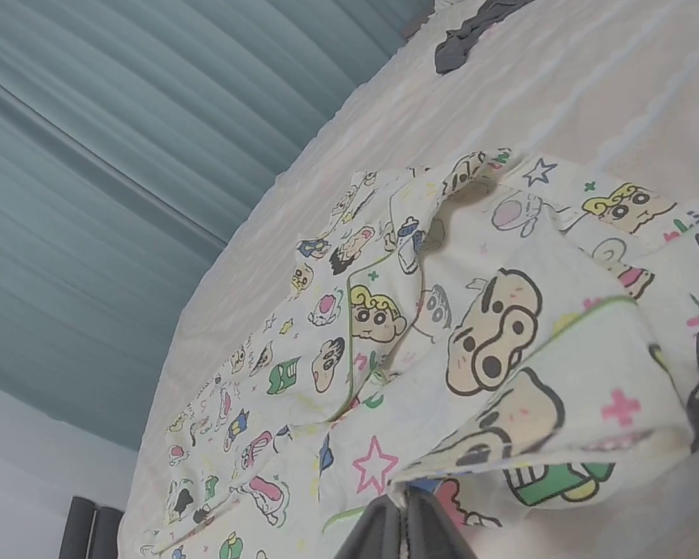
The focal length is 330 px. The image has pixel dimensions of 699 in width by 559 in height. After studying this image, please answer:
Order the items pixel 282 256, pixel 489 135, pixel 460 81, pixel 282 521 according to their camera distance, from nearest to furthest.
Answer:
1. pixel 282 521
2. pixel 489 135
3. pixel 460 81
4. pixel 282 256

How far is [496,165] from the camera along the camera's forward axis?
0.224 meters

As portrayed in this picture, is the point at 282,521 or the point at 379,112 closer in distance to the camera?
the point at 282,521

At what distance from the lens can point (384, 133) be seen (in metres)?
0.537

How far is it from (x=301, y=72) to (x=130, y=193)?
93.9 cm

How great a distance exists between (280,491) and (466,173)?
265 mm

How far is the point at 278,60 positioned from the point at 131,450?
248.4cm

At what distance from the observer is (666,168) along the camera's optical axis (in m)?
0.130

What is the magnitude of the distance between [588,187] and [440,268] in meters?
0.106

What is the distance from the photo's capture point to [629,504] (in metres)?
0.067

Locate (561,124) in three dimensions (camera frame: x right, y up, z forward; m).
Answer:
(0.159, 0.126, 0.218)

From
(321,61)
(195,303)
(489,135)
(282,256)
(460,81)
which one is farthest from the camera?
(321,61)

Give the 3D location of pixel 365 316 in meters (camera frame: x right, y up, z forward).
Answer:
(0.011, -0.026, 0.232)

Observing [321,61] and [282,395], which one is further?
[321,61]

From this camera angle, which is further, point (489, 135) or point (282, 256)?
point (282, 256)

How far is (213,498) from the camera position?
28.0cm

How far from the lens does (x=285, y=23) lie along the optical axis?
50.50 inches

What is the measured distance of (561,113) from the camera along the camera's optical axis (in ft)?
0.737

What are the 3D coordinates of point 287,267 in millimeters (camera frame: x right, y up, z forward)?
(-96, 19, 521)

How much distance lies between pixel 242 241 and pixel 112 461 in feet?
6.226

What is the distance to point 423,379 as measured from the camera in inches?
5.43

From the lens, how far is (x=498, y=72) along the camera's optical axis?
358 mm

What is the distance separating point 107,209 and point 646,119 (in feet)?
6.064
